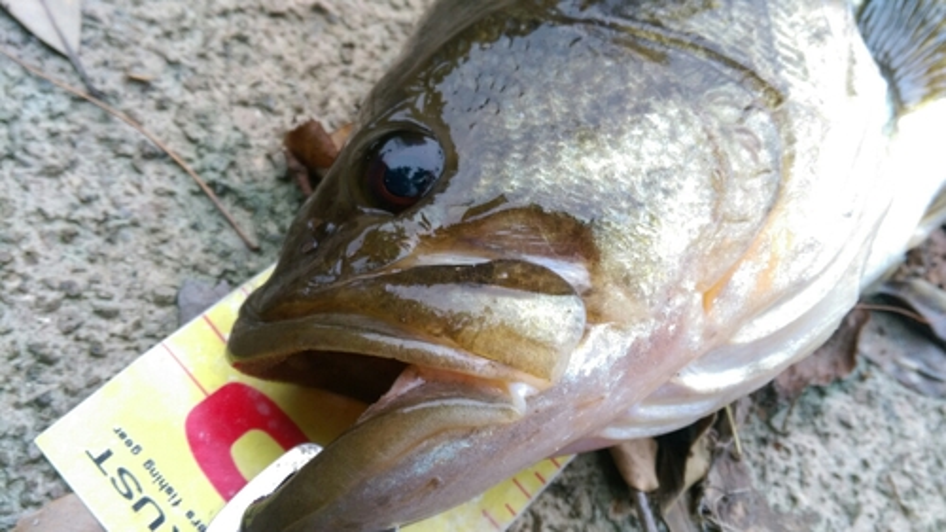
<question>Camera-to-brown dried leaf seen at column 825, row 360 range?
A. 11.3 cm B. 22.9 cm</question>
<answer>B</answer>
